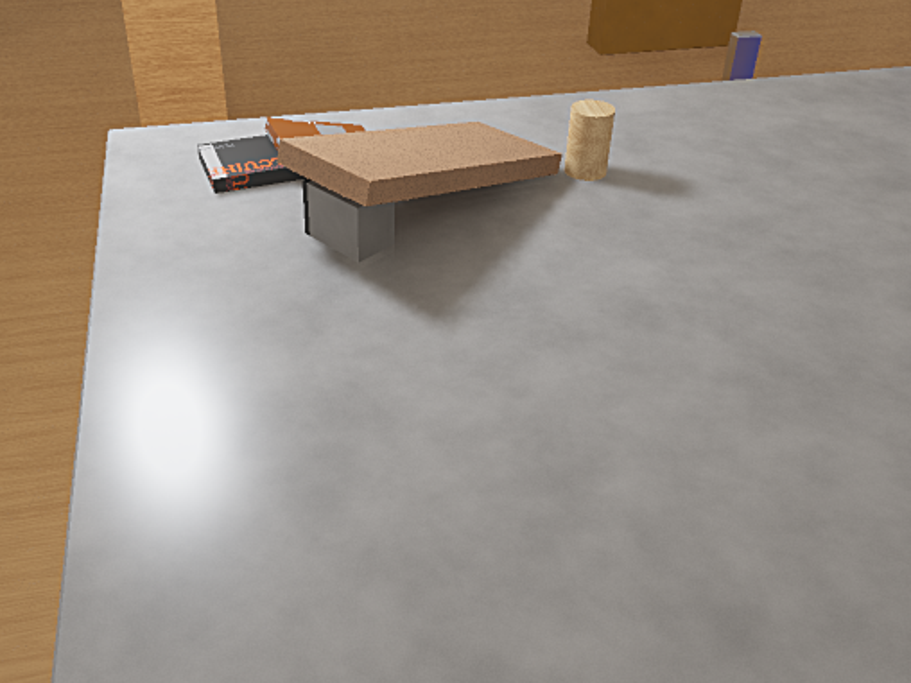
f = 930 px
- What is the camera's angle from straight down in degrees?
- approximately 53°
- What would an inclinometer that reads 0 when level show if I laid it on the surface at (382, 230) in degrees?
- approximately 90°
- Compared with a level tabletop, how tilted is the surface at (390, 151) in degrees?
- approximately 14°
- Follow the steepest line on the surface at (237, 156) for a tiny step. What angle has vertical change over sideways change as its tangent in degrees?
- approximately 0°
